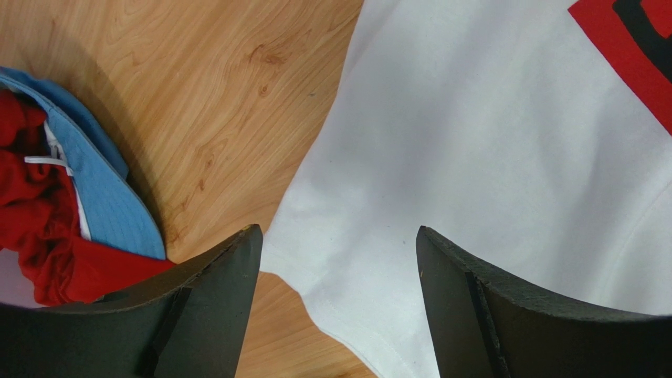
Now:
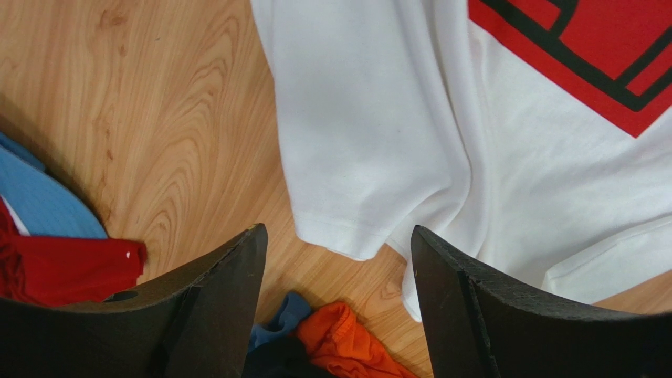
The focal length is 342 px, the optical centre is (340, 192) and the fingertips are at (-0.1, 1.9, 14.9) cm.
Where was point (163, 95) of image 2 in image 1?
[290, 152]
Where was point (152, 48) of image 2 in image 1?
[300, 101]
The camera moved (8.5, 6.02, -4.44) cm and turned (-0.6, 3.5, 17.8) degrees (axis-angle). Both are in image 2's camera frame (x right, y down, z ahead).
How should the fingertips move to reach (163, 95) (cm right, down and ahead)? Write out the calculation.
Same point in image 1: (290, 152)
Lens distortion: small
Corrected for the turn = (290, 152) rotated by (0.6, -3.5, -17.8) degrees = (258, 169)
Parallax in x = 258 − 163 = 95 px
Pixels from centre = 258 − 340 = -82 px
Depth = (focal length × move right − pixels from centre × move ahead) ÷ parallax = (342 × 8.5 − (-82) × (-4.44)) ÷ 95 = (2907 − 364.08) ÷ 95 = 2542.92 ÷ 95 = 26.8 cm
Right of the camera ≈ -14.1 cm
Down from the camera ≈ -7.7 cm
From the fingertips = (right, down, depth) − fingertips = (-14.1, -7.7, 26.8) − (-0.1, 1.9, 14.9) = (-14.0, -9.6, 11.9) cm
Would closing now pinch that exact spot? no
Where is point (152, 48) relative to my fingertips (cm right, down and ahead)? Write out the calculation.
Same point in image 1: (300, 101)
Lens distortion: small
Corrected for the turn = (300, 101) rotated by (0.6, -3.5, -17.8) degrees = (252, 116)
Parallax in x = 252 − 152 = 100 px
Pixels from centre = 252 − 340 = -88 px
Depth = (focal length × move right − pixels from centre × move ahead) ÷ parallax = (342 × 8.5 − (-88) × (-4.44)) ÷ 100 = (2907 − 390.72) ÷ 100 = 2516.28 ÷ 100 = 25.2 cm
Right of the camera ≈ -14.1 cm
Down from the camera ≈ -10.7 cm
From the fingertips = (right, down, depth) − fingertips = (-14.1, -10.7, 25.2) − (-0.1, 1.9, 14.9) = (-14.0, -12.6, 10.3) cm
Would closing now pinch that exact spot? no
